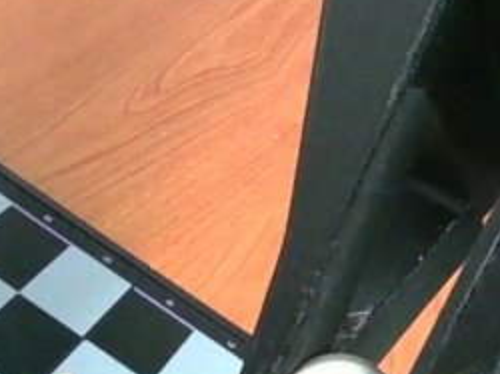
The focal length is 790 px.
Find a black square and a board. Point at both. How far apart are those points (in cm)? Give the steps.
Black square: pixel (135, 333), depth ~ 31.8 cm
Board: pixel (11, 293), depth ~ 30.9 cm
Difference in the image plane ~ 5.0 cm
Depth difference = 31.8 - 30.9 = 0.9 cm
Total distance = sqrt(difference in the image plane**2 + depth difference**2) = sqrt(5.0**2 + 0.9**2) = 5.1 cm
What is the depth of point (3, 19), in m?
0.424
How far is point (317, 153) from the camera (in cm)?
11.0
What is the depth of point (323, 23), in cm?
11.2
